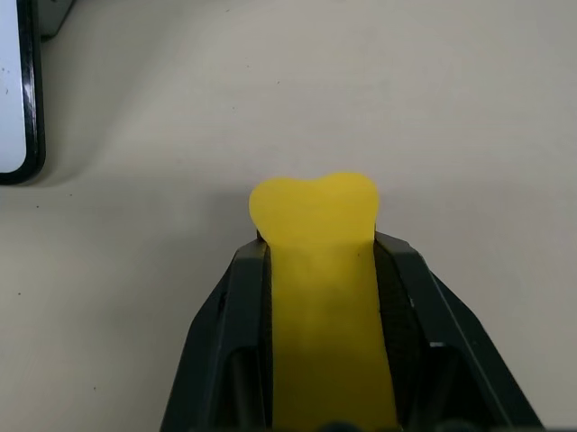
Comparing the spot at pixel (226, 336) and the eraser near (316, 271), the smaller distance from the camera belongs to the spot at pixel (226, 336).
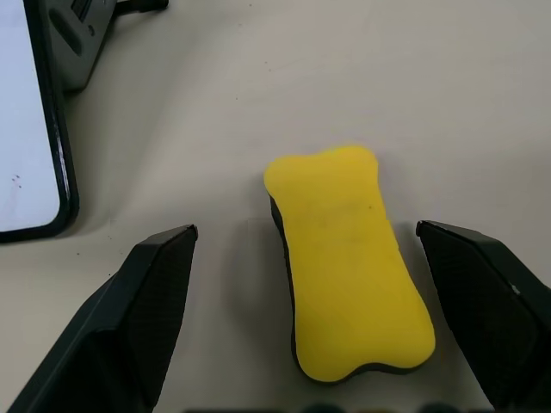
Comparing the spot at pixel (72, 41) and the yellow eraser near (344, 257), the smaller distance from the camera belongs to the yellow eraser near (344, 257).
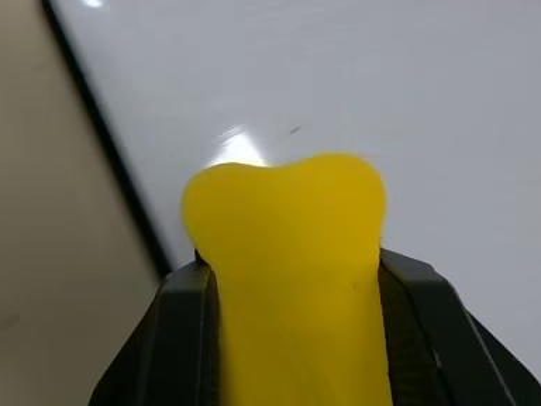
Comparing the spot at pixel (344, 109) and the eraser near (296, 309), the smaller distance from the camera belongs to the eraser near (296, 309).
